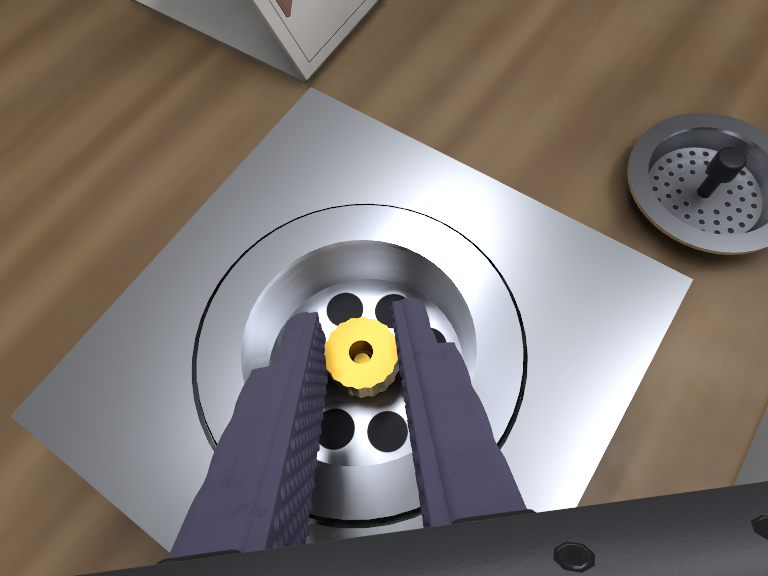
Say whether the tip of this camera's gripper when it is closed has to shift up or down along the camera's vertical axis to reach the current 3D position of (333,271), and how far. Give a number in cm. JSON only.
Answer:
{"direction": "up", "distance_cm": 2.4}

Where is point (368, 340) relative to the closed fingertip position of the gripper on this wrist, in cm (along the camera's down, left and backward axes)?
(0.1, -0.3, 0.3)

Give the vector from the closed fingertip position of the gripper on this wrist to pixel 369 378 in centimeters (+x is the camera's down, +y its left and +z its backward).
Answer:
(1.4, -0.4, 0.9)

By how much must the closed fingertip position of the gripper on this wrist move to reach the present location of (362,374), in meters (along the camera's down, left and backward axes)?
(0.013, -0.001, 0.008)

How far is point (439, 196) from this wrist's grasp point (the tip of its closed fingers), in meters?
0.062

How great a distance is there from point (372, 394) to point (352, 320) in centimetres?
2.8

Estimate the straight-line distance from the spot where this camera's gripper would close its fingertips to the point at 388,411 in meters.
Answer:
0.031

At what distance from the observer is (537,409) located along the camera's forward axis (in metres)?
0.184

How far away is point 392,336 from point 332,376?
2.6 cm

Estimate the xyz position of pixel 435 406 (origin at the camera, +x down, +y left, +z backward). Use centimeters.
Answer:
(2.6, -1.1, -12.6)

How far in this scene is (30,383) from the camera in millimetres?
303

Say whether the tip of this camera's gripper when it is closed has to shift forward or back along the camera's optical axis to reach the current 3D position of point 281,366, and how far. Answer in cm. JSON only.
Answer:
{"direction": "back", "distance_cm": 4.9}

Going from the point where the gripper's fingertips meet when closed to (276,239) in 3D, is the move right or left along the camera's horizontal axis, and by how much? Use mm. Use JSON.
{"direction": "left", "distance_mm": 32}

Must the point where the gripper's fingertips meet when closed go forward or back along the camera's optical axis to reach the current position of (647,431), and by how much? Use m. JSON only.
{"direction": "forward", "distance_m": 0.068}

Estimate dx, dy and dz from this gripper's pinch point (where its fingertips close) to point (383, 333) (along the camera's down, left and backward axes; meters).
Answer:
(-0.001, -0.009, 0.002)

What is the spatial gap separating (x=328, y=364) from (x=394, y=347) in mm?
24

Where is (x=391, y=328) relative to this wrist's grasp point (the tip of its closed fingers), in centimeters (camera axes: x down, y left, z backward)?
(-0.1, -1.2, -2.0)

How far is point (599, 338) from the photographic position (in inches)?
7.57

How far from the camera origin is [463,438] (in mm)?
113

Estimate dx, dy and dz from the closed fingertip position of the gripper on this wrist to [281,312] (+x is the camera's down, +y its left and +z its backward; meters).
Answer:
(-0.008, 0.032, -0.017)
